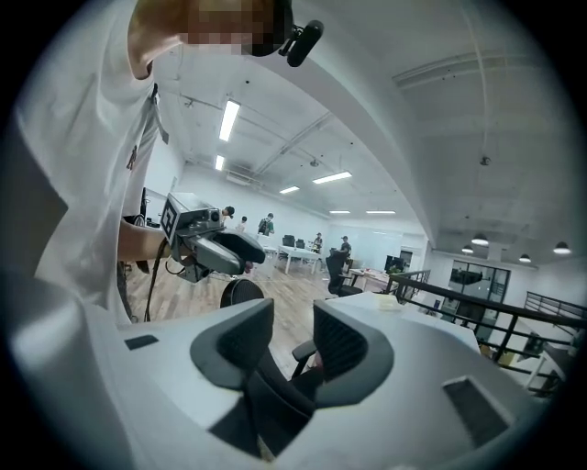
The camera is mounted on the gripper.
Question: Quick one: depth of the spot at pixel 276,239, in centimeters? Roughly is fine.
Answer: About 639cm.

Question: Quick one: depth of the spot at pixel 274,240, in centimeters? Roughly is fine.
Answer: About 635cm.

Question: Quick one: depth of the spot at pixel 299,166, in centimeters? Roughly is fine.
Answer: About 474cm.

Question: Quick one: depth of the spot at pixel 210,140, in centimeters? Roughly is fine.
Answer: About 335cm.

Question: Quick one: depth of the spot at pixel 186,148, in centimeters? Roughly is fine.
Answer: About 346cm.

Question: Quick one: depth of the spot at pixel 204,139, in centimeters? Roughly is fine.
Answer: About 328cm.

